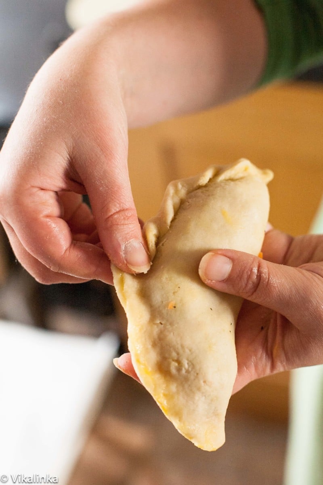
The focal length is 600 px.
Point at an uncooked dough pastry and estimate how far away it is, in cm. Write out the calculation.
Pixel: (187, 304)
Endpoints: (175, 426), (214, 166)
Size in the image = sqrt((214 - 175)^2 + (426 - 166)^2) = 263 px
Actual size: about 11.8 cm
Depth = focal length * actual size / size in the image = 600 * 11.8 / 263 = 26.9 cm
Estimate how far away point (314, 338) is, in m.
0.286
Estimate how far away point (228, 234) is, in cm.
28.6
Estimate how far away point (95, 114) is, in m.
0.263
